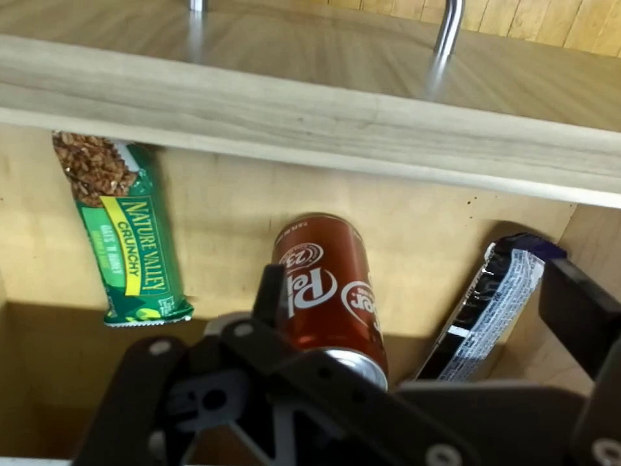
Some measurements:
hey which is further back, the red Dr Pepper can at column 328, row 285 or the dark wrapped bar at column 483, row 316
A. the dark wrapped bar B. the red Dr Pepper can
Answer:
A.
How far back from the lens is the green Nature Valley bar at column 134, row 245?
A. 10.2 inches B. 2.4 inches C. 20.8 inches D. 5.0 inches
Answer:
A.
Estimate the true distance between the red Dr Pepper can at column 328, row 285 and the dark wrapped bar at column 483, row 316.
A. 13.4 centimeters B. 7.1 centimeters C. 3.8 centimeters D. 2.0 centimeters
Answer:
A.
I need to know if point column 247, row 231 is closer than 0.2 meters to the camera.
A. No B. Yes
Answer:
A.
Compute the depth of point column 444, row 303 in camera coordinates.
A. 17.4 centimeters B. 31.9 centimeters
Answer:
B.
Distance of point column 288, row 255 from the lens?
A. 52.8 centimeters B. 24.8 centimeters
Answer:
B.
